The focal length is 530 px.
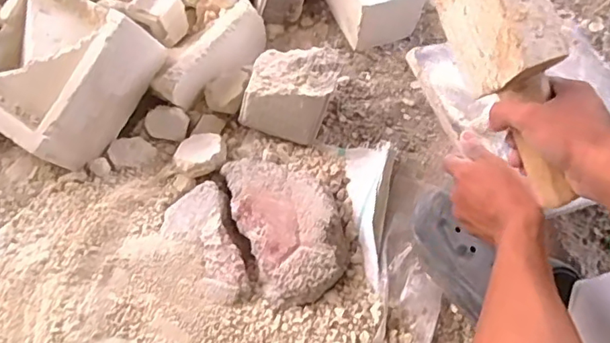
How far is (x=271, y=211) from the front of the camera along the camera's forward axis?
0.62m

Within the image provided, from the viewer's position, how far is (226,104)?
693mm

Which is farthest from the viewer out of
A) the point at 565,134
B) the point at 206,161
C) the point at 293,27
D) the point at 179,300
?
the point at 293,27

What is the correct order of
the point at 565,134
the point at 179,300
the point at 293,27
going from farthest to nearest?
1. the point at 293,27
2. the point at 179,300
3. the point at 565,134

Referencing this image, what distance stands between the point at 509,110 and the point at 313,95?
269mm

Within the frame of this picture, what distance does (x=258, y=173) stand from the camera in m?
0.64

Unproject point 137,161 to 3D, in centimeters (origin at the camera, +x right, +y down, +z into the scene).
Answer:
(-21.5, -1.3, 67.9)

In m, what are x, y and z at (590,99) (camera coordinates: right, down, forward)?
(0.234, -0.059, 0.434)

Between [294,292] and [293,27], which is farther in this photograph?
[293,27]

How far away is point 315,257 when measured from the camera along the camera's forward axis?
0.59m

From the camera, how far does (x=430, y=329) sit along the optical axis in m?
0.59

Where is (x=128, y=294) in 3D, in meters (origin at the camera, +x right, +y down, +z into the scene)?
(-0.193, 0.135, 0.580)

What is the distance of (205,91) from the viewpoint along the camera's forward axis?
70.5 centimetres

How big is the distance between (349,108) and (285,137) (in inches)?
4.04

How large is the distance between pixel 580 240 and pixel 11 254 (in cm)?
67.1

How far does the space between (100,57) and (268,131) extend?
0.733 ft

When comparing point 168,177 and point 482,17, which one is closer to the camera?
point 482,17

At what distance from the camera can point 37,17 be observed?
0.68 m

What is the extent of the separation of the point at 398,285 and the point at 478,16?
1.056 ft

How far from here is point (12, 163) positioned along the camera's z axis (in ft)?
2.27

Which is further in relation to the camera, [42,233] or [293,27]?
[293,27]

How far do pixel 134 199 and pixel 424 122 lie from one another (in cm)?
39.4

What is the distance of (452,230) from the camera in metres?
0.58
